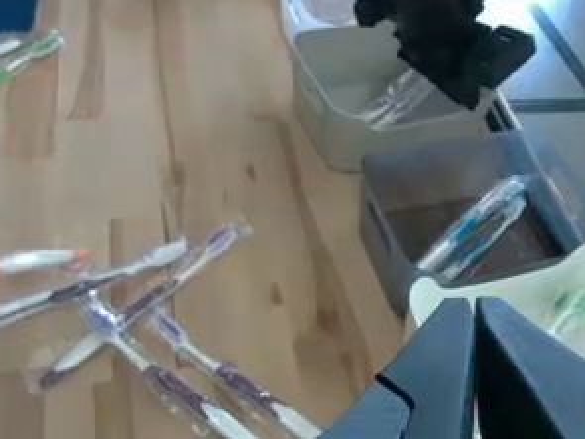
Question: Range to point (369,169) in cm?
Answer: 57.4 centimetres

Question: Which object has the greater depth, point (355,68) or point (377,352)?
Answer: Point (355,68)

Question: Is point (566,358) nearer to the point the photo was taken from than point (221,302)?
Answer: Yep

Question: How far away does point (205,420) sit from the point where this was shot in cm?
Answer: 47.8 centimetres

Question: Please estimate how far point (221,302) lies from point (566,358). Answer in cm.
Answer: 48.4 centimetres

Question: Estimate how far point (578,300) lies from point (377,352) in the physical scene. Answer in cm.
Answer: 17.8 centimetres

